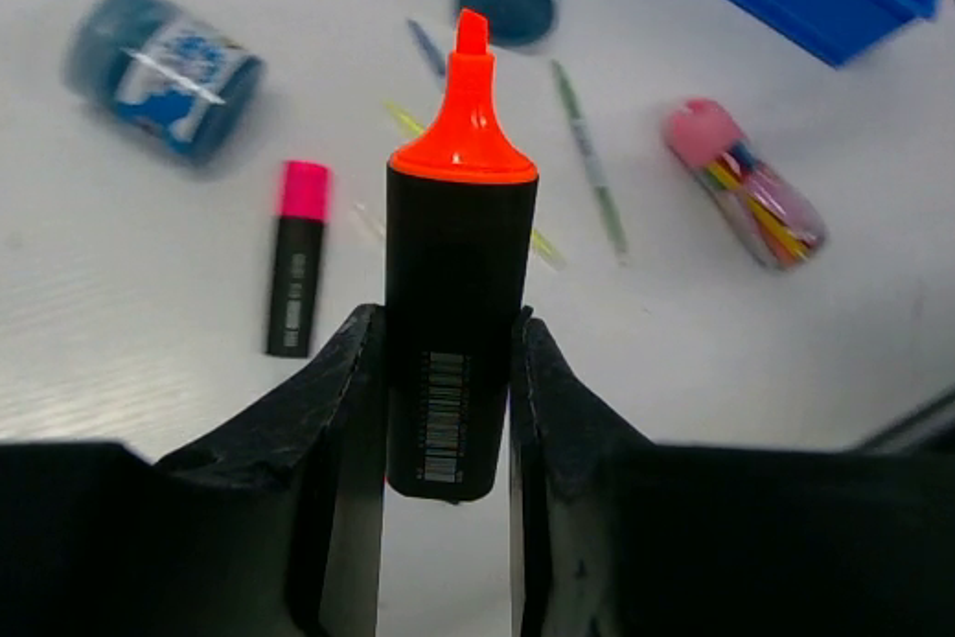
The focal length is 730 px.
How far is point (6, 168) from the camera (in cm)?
34.7
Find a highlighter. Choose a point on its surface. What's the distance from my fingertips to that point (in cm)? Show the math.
Where the fingertips would meet: pixel (452, 328), depth ≈ 14.9 cm
Highlighter: pixel (464, 185), depth ≈ 12.7 cm
Ahead = object depth − fingertip depth = 12.7 − 14.9 = -2.2 cm
Right of the fingertips ≈ 0.3 cm
Down from the fingertips ≈ -2.8 cm
Total distance = √(ahead² + right² + down²) = √((-2.2)² + 0.3² + (-2.8)²) = 3.6 cm
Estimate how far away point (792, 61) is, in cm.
58.1
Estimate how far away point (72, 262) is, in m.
0.348
